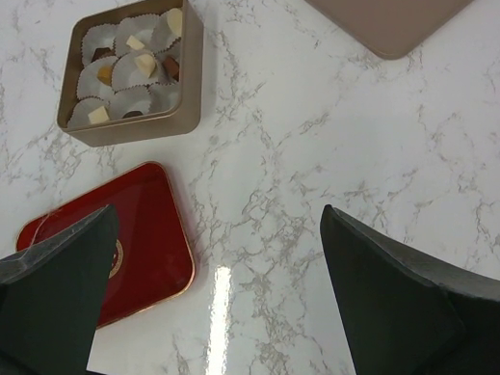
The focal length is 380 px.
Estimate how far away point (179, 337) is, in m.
0.407
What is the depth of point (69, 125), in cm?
51.2
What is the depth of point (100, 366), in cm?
42.8
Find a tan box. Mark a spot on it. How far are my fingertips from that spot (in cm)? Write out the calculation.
Where the fingertips would meet: pixel (217, 216), depth ≈ 14.9 cm
Tan box: pixel (179, 120), depth ≈ 45.8 cm
Forward = object depth - fingertip depth = 45.8 - 14.9 = 30.9 cm
Right of the fingertips ≈ -4.9 cm
Down from the fingertips ≈ -7.4 cm
Total distance = √(forward² + right² + down²) = √(30.9² + (-4.9)² + (-7.4)²) = 32.1 cm
